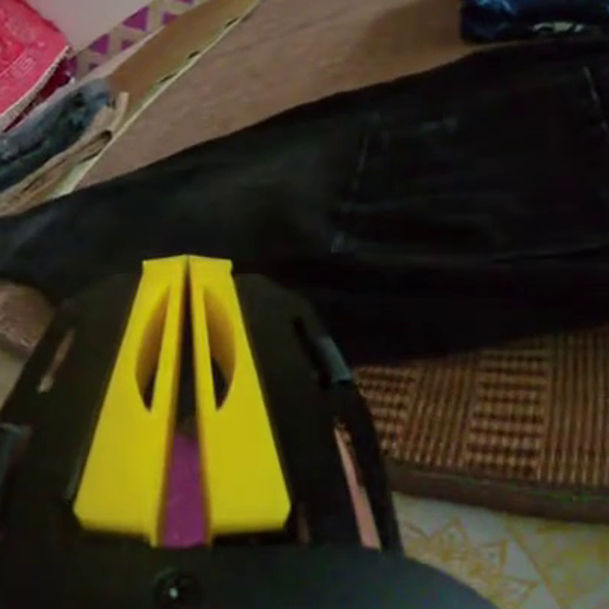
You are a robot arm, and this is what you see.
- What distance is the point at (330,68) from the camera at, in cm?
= 54
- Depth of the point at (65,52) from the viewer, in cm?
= 225
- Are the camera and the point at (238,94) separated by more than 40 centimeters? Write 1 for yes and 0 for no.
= 1
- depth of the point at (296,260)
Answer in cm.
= 30
